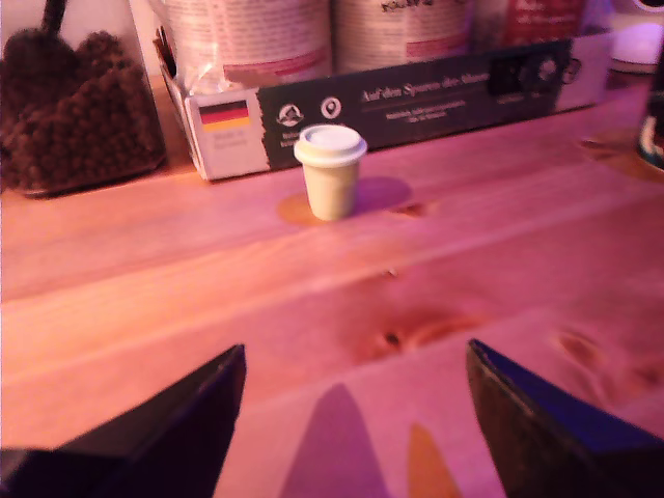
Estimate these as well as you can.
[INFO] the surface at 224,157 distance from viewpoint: 28.3 centimeters.
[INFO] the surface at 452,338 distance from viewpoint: 18.5 centimeters.
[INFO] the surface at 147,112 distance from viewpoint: 29.3 centimeters.
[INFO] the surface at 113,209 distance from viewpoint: 27.3 centimeters.
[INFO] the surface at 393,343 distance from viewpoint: 18.4 centimeters.
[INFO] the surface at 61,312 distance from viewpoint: 20.6 centimeters.
